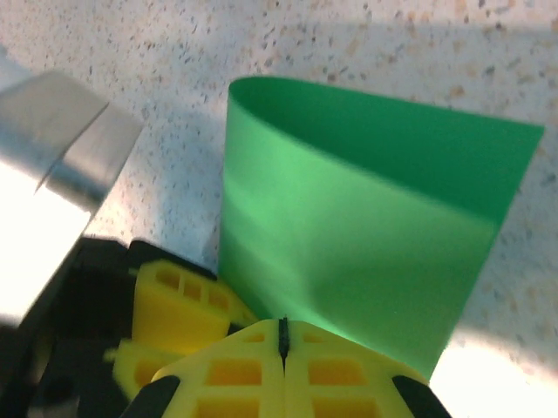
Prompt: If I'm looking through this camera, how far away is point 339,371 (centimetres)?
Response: around 7.1 cm

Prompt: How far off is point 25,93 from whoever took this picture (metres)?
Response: around 0.063 m

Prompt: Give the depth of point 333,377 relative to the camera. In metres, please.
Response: around 0.071 m

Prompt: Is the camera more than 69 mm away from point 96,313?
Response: yes

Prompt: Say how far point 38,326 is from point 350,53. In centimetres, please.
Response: around 12.3 cm

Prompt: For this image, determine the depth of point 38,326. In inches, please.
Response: around 3.6 in

